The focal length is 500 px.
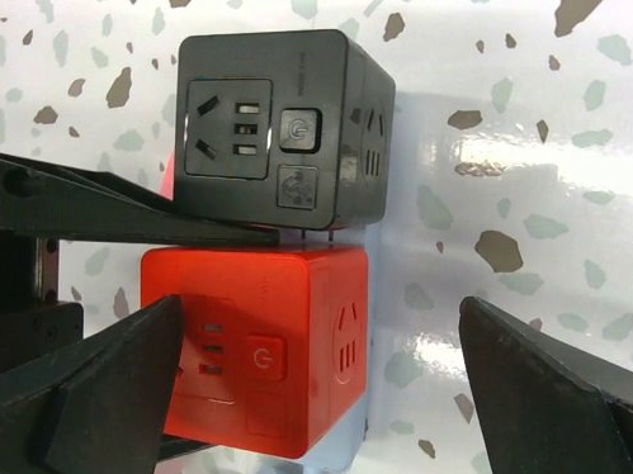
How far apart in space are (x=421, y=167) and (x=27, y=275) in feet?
0.535

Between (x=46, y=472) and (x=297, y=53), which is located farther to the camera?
(x=297, y=53)

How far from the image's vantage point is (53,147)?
0.996 feet

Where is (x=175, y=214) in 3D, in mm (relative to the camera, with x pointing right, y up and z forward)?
(-44, 7, 159)

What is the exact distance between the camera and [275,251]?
0.145 m

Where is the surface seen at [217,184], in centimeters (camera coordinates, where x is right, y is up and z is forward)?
(-3.2, 1.7, 16.2)

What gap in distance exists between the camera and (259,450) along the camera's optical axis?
0.145 meters

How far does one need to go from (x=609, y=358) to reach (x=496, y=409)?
115 mm

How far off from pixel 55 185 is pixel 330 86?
8.2 centimetres

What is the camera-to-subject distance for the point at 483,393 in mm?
127

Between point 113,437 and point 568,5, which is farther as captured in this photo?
point 568,5

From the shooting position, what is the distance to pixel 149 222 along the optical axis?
0.153m

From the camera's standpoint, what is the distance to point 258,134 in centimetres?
15.5

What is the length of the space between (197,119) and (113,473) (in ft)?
0.349

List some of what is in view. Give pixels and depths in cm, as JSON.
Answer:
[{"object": "black socket cube", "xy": [273, 128], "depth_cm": 15.3}]

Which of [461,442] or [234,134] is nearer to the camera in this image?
[234,134]

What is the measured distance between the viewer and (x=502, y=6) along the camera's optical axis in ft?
0.671

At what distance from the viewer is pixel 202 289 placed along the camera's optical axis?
150 mm
